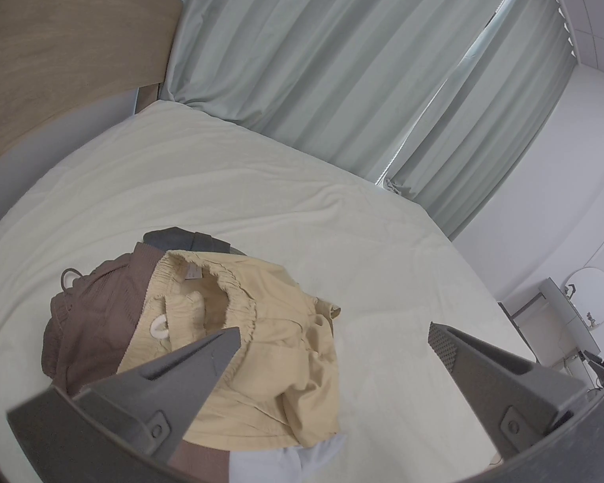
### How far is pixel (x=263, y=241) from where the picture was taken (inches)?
Looks like 18.3in.

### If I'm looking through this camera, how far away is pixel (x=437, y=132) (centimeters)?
Maybe 108.8cm.

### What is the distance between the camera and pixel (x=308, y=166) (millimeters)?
Close to 969mm.

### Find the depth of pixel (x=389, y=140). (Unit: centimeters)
Maybe 114.1cm.

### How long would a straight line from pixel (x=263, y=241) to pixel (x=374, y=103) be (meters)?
1.047m or so.

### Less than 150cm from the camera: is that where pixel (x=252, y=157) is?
Yes

